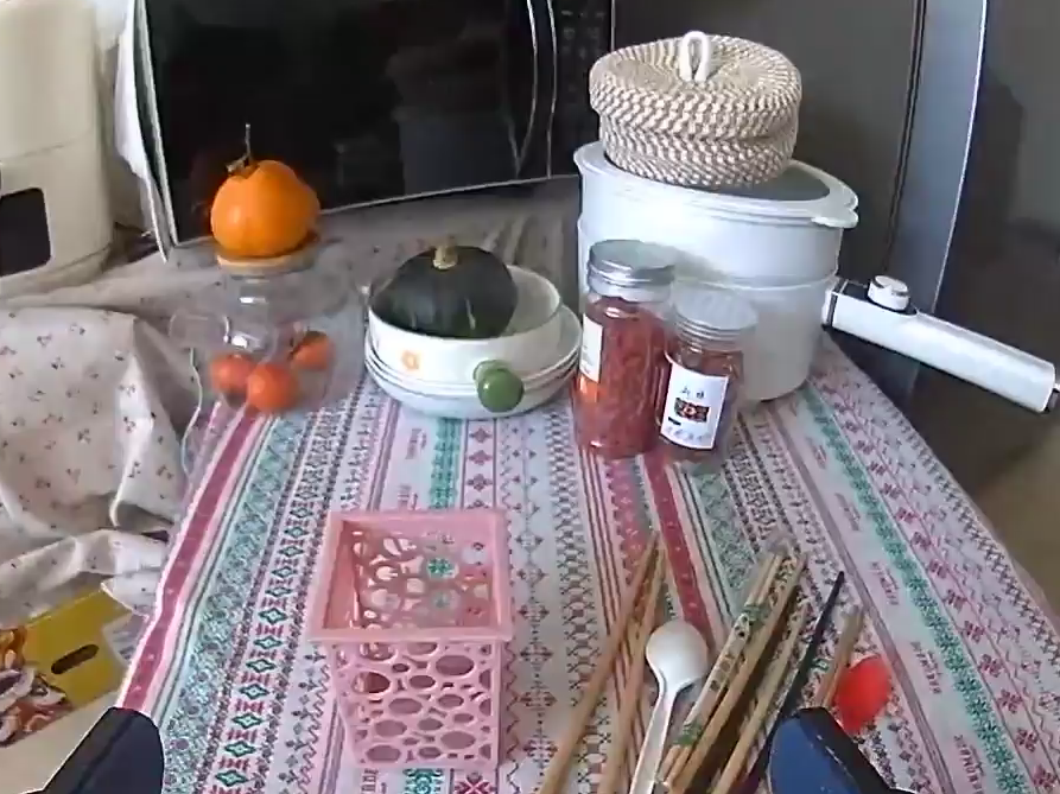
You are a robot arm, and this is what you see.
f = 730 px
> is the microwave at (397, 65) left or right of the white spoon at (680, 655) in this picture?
Left
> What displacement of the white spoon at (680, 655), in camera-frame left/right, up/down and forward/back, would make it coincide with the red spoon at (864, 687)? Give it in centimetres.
10.2 cm to the right, 2.0 cm down, 2.2 cm back
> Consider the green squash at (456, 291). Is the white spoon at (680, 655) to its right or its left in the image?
Right
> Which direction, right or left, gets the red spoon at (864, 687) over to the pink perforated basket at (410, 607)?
Left
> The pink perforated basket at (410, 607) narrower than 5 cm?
No
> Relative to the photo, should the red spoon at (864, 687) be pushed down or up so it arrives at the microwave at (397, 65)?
Up
